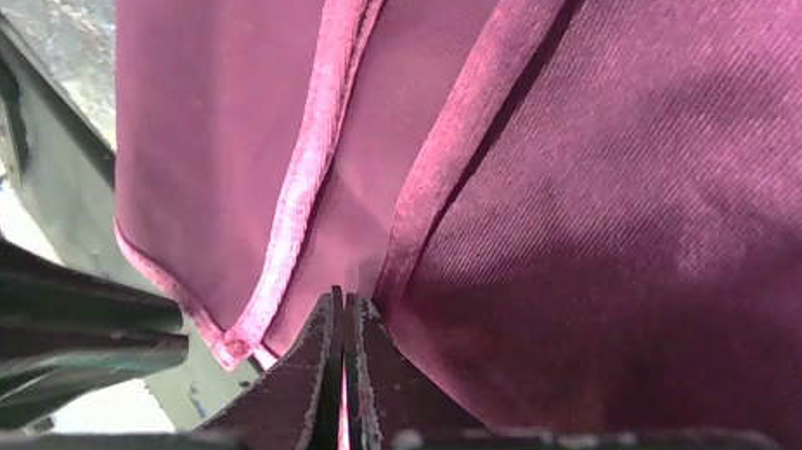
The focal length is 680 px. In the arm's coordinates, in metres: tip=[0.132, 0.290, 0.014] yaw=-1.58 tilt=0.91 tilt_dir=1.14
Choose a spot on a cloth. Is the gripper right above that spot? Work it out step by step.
Cloth: pixel (537, 75)
Going straight down, the gripper lands at: (346, 311)
Error right in the image ≈ 0.039 m
Error up in the image ≈ 0.063 m
Image right, in the arm's axes = (cos(yaw), sin(yaw)) = (cos(-1.58), sin(-1.58)) = (-0.009, -1.000)
Image up, in the arm's axes = (-sin(yaw), cos(yaw)) = (1.000, -0.009)
Move = error right × image right + error up × image up = 0.039 × (-0.009, -1.000) + 0.063 × (1.000, -0.009) = (0.063, -0.040) m
Target = tip + move = (0.132, 0.290) + (0.063, -0.040) = (0.195, 0.250) m
Length of the move = √(0.063² + (-0.040)²) = 0.075 m
Lined up (within 0.02 m)? 0.075 ≥ 0.02, so no
